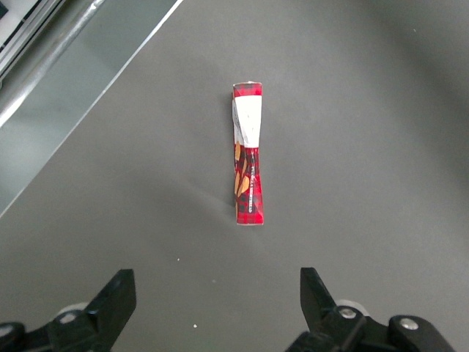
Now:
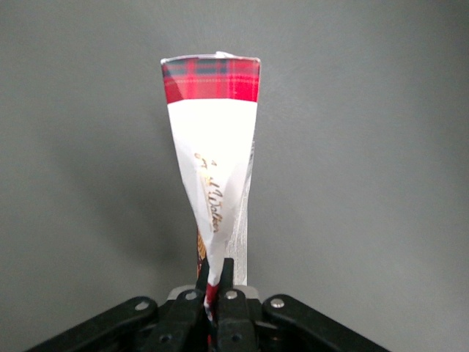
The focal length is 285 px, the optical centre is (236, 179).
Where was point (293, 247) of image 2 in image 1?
[303, 172]
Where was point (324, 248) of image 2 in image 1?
[322, 170]
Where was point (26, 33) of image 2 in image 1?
[144, 76]
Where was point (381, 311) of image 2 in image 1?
[364, 204]
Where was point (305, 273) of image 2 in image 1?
[313, 186]
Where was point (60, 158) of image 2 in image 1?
[168, 139]
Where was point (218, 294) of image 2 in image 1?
on the gripper
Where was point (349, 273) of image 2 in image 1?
[340, 183]
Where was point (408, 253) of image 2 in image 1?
[375, 166]
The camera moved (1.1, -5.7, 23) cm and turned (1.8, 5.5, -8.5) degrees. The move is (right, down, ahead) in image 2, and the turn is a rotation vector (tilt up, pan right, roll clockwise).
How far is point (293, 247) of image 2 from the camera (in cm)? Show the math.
Match in image 1: (303, 172)
Lens distortion: small
Corrected for the turn = (303, 172) rotated by (-1.8, -5.5, 8.5) degrees = (274, 189)
Parallax in y = 189 − 247 = -58 px
Pixels from centre = 189 − 179 = 10 px
Depth = (focal length × move down − pixels from centre × move ahead) / parallax = (285 × (-5.7) − 10 × 23) / (-58) = (-1624.5 − 230) / (-58) = -1854.5 / (-58) = 32.0 cm
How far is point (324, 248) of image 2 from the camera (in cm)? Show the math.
Match in image 1: (322, 170)
Lens distortion: small
Corrected for the turn = (322, 170) rotated by (-1.8, -5.5, 8.5) degrees = (293, 190)
Parallax in y = 190 − 248 = -58 px
Pixels from centre = 190 − 179 = 11 px
Depth = (focal length × move down − pixels from centre × move ahead) / parallax = (285 × (-5.7) − 11 × 23) / (-58) = (-1624.5 − 253) / (-58) = -1877.5 / (-58) = 32.4 cm
